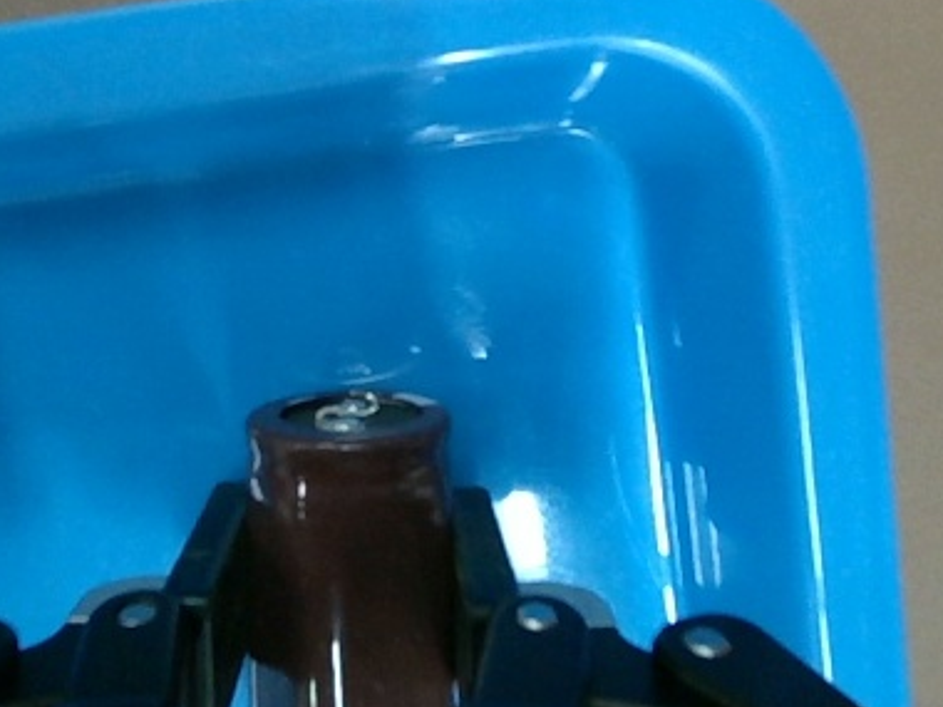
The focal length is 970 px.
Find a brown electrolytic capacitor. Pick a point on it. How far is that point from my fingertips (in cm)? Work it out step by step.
Where the fingertips would meet: at (352, 574), depth ≈ 16.4 cm
Brown electrolytic capacitor: at (348, 475), depth ≈ 12.5 cm
Ahead = object depth - fingertip depth = 12.5 - 16.4 = -3.9 cm
Right of the fingertips ≈ 0.2 cm
Down from the fingertips ≈ -2.8 cm
Distance = √(ahead² + right² + down²) = √((-3.9)² + 0.2² + (-2.8)²) = 4.8 cm
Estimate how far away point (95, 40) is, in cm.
11.9
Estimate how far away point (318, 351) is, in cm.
15.5
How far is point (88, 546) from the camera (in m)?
0.157
